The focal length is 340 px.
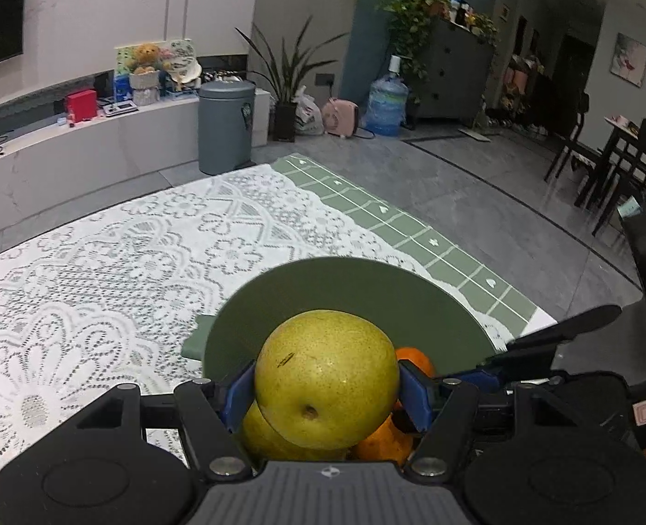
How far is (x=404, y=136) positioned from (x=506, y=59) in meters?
2.66

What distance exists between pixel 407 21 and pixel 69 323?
2.62m

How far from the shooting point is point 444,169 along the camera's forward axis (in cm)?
193.9

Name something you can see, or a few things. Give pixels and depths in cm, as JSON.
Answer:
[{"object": "pear", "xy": [326, 383], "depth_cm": 11.2}]

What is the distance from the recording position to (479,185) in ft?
6.03

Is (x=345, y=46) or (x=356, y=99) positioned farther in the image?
(x=356, y=99)

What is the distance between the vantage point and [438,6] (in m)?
1.95

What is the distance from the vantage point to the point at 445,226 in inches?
54.49

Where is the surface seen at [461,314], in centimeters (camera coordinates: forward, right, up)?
(24.8, 10.7, -3.9)

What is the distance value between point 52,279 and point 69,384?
0.16 meters

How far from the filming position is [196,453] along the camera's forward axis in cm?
6.2

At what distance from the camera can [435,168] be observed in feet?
6.28

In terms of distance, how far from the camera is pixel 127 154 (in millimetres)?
1267

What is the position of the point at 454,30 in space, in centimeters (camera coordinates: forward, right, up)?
(214.6, 101.9, 186.9)

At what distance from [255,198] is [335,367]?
417 millimetres

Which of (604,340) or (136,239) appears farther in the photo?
(136,239)

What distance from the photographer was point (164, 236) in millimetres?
398

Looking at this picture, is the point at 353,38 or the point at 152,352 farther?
the point at 353,38
